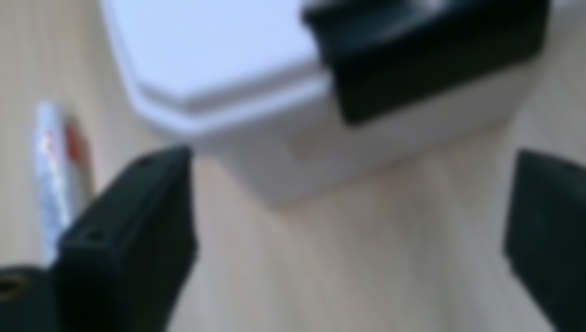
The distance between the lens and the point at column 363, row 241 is 263 millimeters.
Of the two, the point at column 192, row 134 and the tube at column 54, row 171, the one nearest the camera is the point at column 192, row 134.
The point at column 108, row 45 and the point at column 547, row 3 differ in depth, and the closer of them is the point at column 547, row 3.
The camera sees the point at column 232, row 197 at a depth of 279 millimeters.
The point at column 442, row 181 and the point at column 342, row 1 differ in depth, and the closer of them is the point at column 342, row 1.
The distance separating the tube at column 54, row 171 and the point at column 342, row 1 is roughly 202 millimeters.
